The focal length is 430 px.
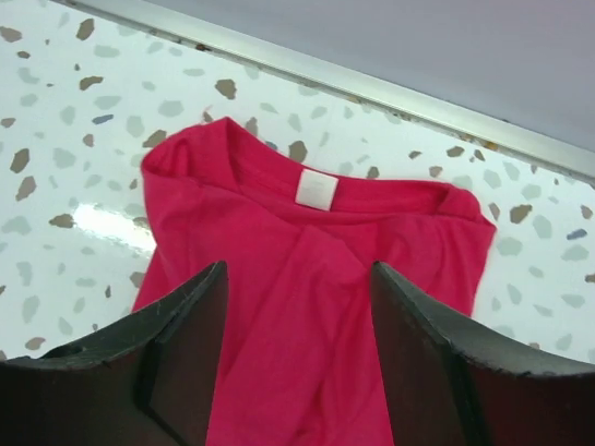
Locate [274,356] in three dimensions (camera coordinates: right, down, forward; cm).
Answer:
(-1.6, 9.5, 30.6)

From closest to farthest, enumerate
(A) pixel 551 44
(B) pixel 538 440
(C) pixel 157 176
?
(B) pixel 538 440, (A) pixel 551 44, (C) pixel 157 176

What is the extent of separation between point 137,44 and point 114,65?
0.085 ft

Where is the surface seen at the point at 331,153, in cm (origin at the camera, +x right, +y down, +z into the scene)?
(2.6, -5.4, 33.4)

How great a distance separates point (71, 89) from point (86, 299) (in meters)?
0.167

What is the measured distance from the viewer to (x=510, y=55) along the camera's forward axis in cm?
27.5

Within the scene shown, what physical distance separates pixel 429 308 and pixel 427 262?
0.208 metres

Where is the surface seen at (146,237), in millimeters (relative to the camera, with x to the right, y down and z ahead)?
(-113, 11, 322)

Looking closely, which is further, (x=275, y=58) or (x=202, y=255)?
(x=275, y=58)

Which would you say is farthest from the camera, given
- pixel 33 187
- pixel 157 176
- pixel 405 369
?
pixel 33 187

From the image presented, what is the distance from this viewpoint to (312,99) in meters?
0.341

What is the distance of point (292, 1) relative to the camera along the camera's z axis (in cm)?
29.9

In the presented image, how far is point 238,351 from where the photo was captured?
0.304 m

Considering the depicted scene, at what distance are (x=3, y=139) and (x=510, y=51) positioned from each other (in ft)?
1.230

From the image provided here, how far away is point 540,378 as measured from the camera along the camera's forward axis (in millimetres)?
44

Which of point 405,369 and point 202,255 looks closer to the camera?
point 405,369

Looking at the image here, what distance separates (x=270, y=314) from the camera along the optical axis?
30.9 cm

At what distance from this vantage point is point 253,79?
1.129ft

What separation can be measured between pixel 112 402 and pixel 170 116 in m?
0.307

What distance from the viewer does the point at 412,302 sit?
10.5cm

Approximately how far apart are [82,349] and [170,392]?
21 millimetres

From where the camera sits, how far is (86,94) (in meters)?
0.341

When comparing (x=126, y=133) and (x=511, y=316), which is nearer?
(x=511, y=316)
